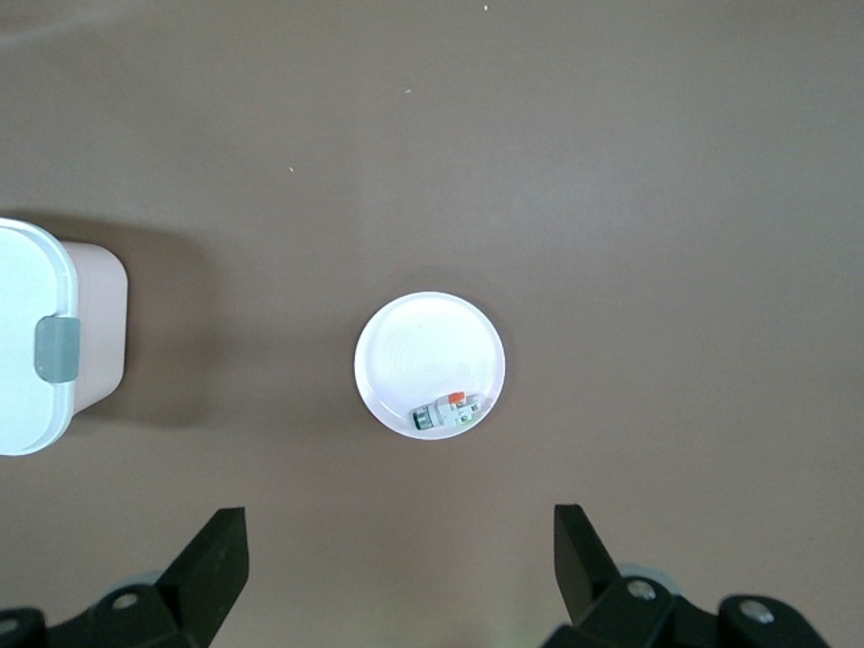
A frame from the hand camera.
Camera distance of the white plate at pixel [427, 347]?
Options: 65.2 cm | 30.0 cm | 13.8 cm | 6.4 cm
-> 65.2 cm
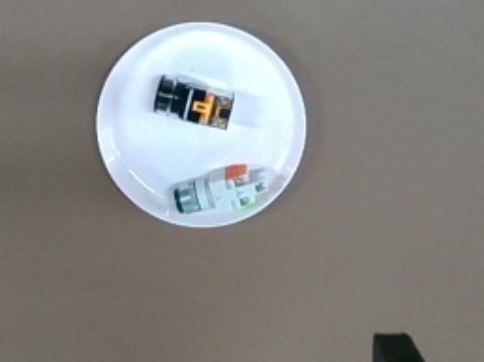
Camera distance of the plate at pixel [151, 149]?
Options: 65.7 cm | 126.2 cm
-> 65.7 cm
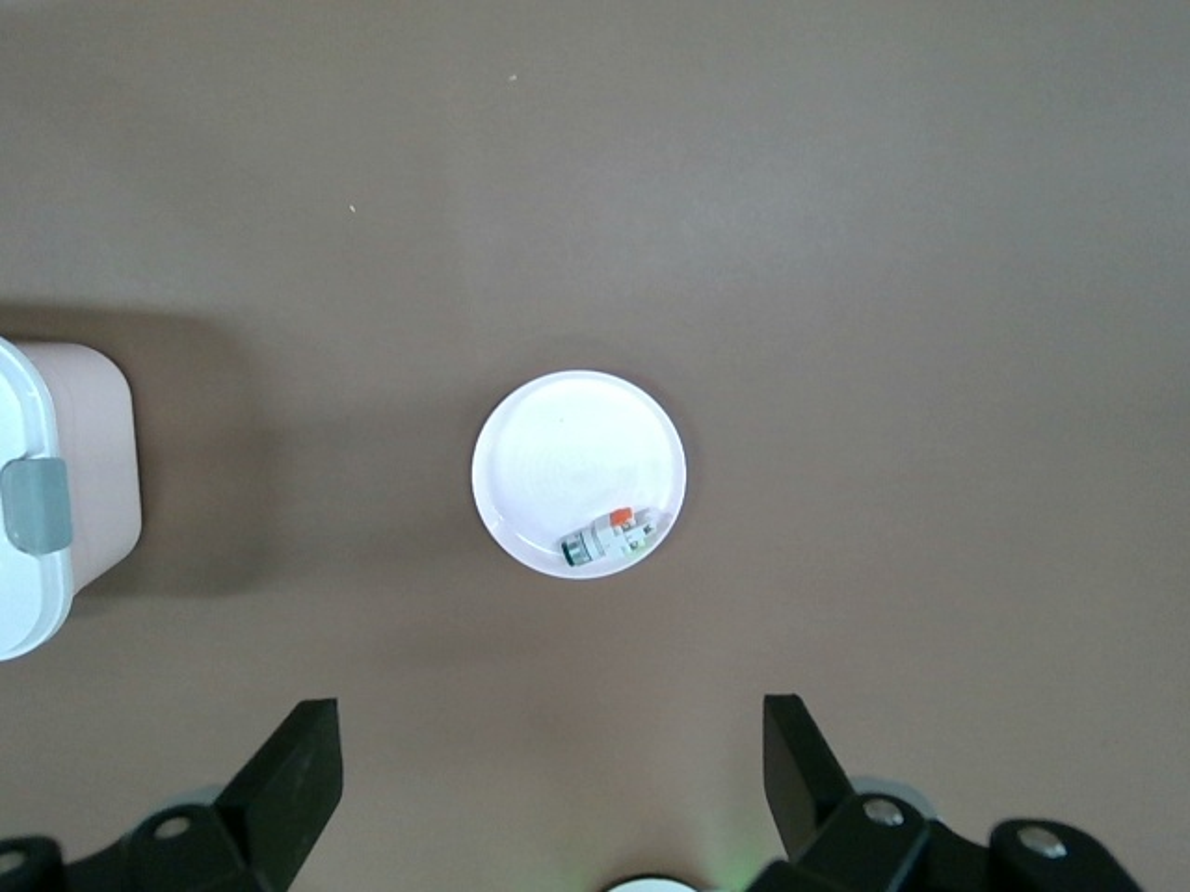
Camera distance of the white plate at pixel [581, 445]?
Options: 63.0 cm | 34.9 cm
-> 63.0 cm
